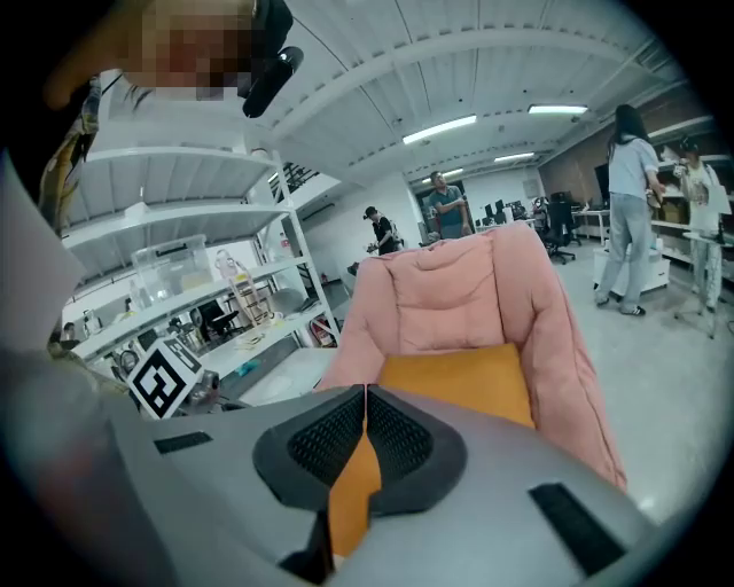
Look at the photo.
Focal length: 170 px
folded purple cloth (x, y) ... No folded purple cloth in this image.
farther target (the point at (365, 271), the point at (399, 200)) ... The point at (399, 200).
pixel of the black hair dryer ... Not in this picture.
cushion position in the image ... (463, 384)
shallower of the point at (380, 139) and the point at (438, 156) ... The point at (380, 139).
